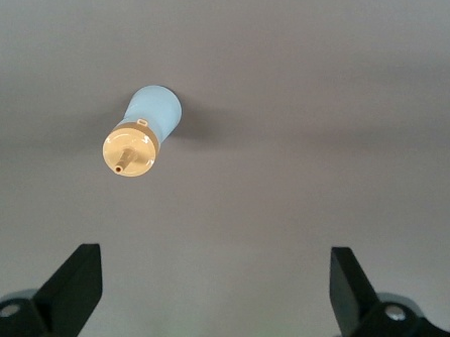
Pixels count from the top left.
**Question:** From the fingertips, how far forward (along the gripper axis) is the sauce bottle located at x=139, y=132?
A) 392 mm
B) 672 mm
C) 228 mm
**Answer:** C

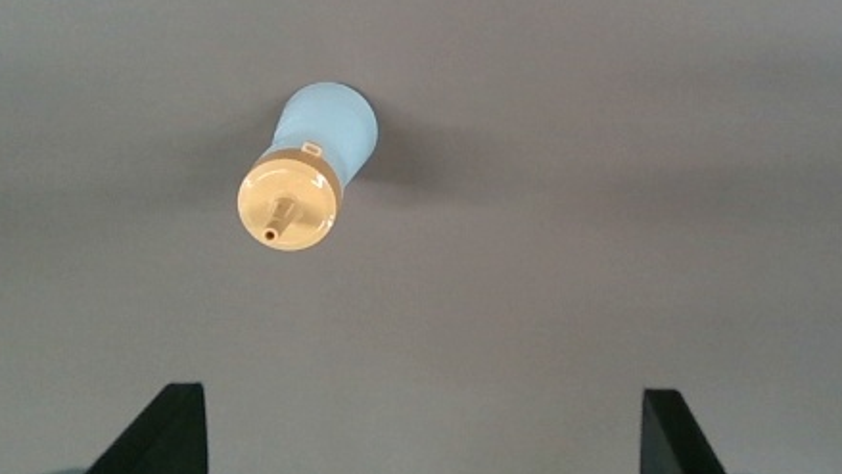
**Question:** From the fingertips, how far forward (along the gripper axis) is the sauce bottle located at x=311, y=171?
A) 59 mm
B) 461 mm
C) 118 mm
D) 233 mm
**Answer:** D

